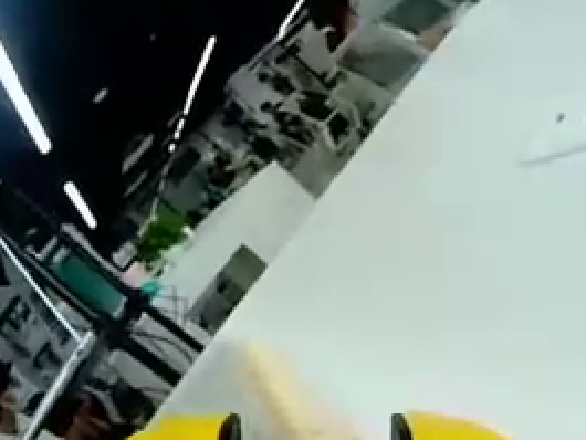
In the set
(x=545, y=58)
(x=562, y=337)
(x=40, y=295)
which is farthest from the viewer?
(x=40, y=295)

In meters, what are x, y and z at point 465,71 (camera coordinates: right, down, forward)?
(0.244, -0.209, 0.605)

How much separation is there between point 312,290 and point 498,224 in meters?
0.25

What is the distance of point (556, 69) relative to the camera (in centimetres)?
36.7

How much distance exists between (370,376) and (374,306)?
0.07 m

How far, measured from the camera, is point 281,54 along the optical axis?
477.0cm

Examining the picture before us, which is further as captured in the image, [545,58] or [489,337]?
[545,58]

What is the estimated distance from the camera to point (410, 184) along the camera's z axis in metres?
0.48

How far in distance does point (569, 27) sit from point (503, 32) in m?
0.20

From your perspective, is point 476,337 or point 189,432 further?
point 476,337

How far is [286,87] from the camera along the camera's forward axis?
4.82 metres

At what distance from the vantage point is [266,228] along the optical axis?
2.13 metres

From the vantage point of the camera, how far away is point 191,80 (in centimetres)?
512.5

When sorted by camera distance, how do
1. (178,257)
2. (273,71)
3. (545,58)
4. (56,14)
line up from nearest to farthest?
(545,58)
(178,257)
(56,14)
(273,71)

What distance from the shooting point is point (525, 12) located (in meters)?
0.56

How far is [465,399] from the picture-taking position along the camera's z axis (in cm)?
20.6

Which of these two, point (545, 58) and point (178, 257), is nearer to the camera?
point (545, 58)

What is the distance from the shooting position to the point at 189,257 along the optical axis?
2.19 m

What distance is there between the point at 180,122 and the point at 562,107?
520.9 centimetres

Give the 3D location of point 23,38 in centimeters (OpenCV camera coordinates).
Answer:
(-214.7, -140.9, 303.9)

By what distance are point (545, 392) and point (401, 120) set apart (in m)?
0.60

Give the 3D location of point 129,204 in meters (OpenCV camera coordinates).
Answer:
(-1.907, -0.173, 5.207)

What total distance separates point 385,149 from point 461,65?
179 mm
